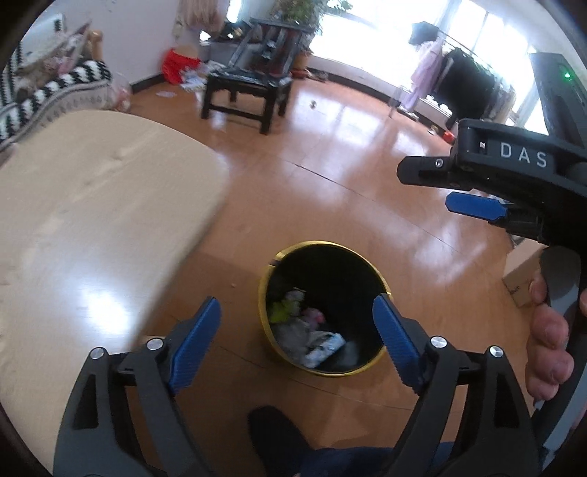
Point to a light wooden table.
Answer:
(73, 220)

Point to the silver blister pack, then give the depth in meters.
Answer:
(325, 347), 0.478 meters

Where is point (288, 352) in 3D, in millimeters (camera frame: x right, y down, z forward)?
(-13, 263, 469)

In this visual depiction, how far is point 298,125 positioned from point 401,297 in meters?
1.137

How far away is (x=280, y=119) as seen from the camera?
1285 millimetres

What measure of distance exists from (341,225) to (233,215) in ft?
1.319

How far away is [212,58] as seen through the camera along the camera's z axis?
5.483ft

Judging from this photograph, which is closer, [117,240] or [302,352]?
[117,240]

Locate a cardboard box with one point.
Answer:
(521, 275)

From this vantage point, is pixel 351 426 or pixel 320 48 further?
pixel 320 48

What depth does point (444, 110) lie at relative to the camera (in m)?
2.175

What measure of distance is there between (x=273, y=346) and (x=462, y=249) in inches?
47.98

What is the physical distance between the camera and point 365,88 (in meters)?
2.411

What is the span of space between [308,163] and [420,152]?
1.284 m

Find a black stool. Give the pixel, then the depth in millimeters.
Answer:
(246, 92), 984 millimeters

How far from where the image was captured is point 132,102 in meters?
1.126

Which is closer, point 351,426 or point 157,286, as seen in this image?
point 157,286

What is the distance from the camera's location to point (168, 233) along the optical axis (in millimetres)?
150

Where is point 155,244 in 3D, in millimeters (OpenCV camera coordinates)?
(-100, 5, 141)

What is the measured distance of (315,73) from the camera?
7.443ft

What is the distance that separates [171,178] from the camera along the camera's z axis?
181mm

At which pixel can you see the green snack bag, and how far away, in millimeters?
(283, 312), 524 millimeters
